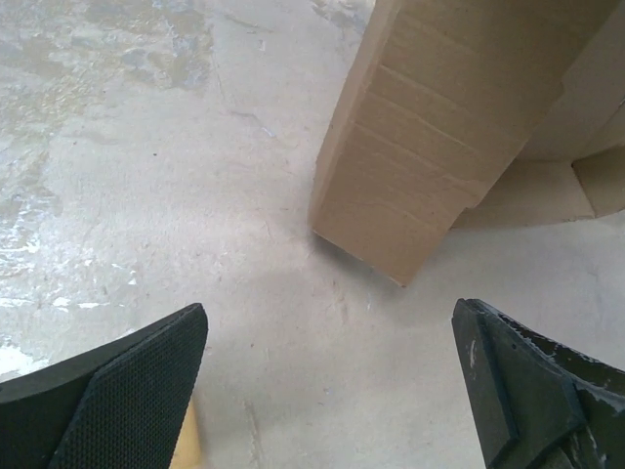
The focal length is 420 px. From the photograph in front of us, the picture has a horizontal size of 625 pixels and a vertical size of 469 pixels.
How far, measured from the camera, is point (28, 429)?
0.225 ft

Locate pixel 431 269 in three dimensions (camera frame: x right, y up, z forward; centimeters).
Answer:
(8.0, -2.3, 27.3)

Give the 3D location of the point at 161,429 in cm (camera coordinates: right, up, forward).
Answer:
(-3.9, -5.1, 11.4)

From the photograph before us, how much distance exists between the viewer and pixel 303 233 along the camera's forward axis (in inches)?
10.03

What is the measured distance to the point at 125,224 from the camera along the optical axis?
0.23 meters

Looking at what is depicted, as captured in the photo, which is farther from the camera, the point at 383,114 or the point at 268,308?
the point at 268,308

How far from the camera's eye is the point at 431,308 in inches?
10.27

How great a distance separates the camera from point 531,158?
34.4 centimetres

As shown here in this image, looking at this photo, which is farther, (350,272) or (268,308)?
(350,272)

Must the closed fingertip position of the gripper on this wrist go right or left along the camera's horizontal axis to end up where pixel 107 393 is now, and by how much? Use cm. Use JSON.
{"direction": "left", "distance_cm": 5.0}

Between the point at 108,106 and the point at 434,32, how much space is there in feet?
0.63

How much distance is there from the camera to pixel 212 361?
212 mm

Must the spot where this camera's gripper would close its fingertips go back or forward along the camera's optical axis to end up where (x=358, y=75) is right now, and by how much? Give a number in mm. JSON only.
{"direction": "forward", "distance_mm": 20}

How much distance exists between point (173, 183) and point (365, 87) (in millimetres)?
131

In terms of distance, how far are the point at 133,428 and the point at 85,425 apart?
1.9 cm

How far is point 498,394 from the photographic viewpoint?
10.0 centimetres

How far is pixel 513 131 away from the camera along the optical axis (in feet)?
0.47

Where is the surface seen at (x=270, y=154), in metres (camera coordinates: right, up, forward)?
(-0.025, 0.050, 0.269)

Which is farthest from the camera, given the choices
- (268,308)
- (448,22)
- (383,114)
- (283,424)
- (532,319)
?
(532,319)

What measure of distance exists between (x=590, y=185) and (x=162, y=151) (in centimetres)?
35.1

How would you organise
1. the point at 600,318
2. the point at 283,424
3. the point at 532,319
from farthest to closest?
the point at 600,318
the point at 532,319
the point at 283,424

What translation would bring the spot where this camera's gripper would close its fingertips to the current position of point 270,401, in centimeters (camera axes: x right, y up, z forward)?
(-2.9, -5.8, 6.4)

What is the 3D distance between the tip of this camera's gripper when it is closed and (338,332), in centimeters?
9.4

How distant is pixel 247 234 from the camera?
24.4cm

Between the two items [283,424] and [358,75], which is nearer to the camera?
[358,75]

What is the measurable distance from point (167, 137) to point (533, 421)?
0.23 metres

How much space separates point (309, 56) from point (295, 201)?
4.86 inches
